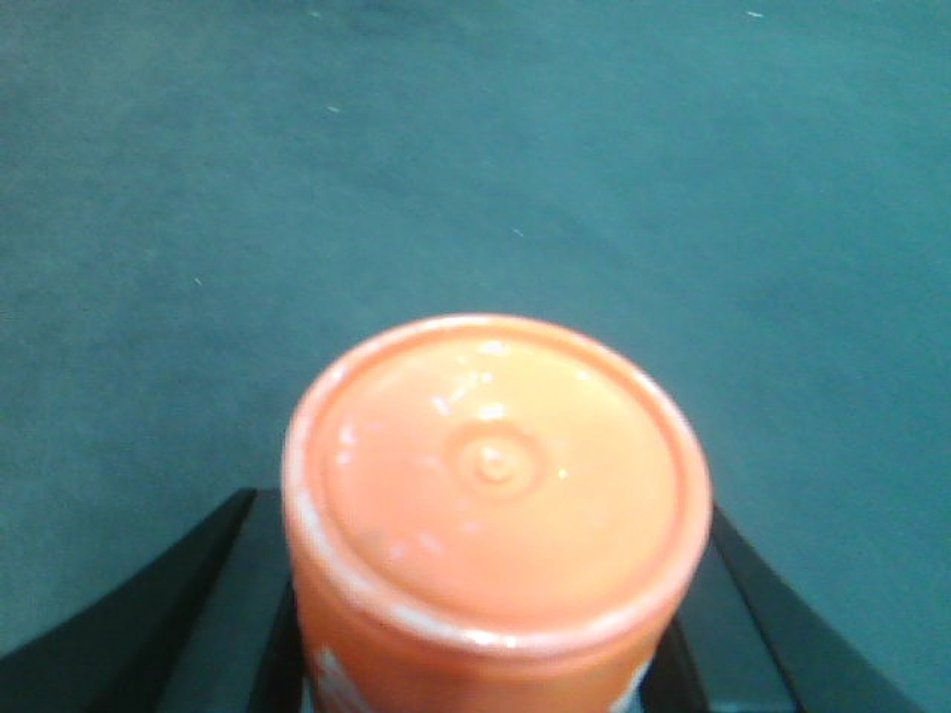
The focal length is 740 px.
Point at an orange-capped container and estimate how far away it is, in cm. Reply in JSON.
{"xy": [497, 489], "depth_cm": 8.1}
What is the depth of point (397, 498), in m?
0.079
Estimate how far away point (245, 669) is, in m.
0.076
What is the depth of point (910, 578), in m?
0.395
